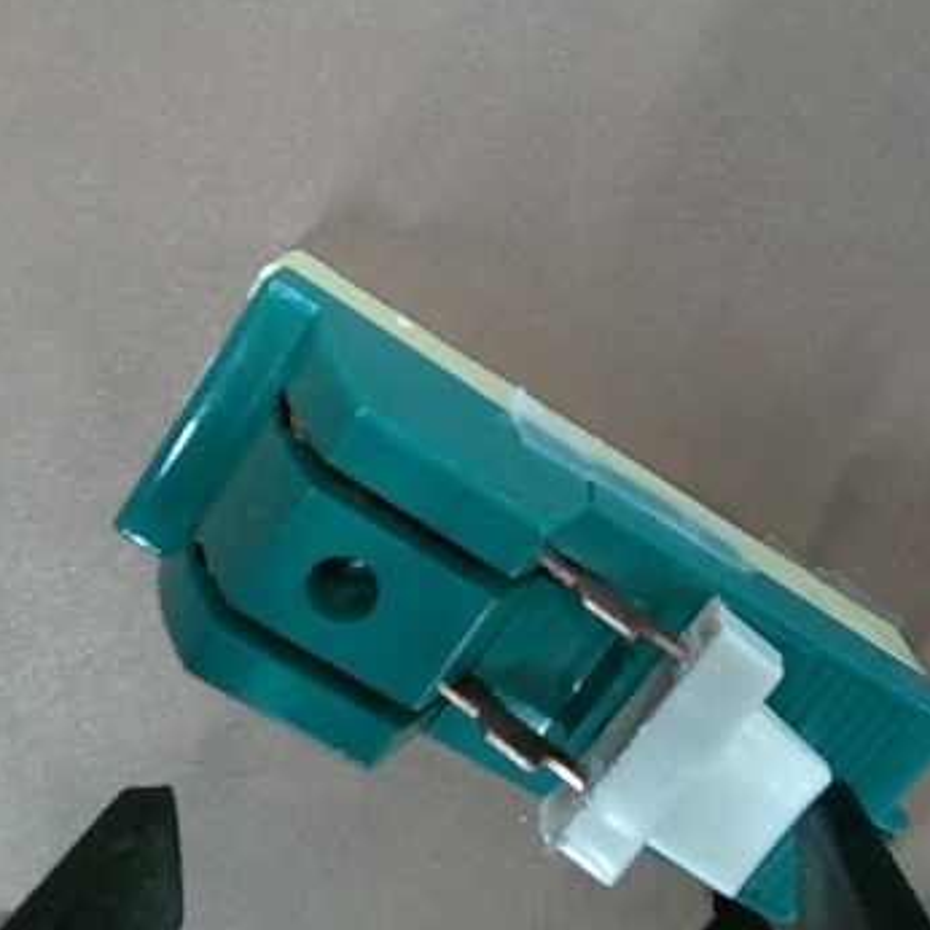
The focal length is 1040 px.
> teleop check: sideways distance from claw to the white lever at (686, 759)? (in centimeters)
2.7 cm to the right.
